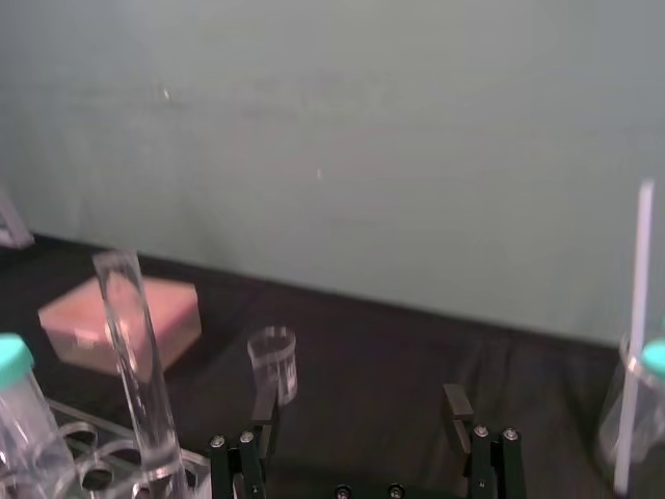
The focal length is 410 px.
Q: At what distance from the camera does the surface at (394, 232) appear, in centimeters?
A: Its depth is about 74 centimeters.
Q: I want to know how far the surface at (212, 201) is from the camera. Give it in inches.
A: I'd say 34 inches.
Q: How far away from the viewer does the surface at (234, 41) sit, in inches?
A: The camera is 27 inches from the surface at (234, 41).
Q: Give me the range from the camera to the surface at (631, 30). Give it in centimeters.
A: Looks like 50 centimeters.
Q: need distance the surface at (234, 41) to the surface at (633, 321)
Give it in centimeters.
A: That's roughly 70 centimeters.
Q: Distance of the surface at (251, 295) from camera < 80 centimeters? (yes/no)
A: Yes
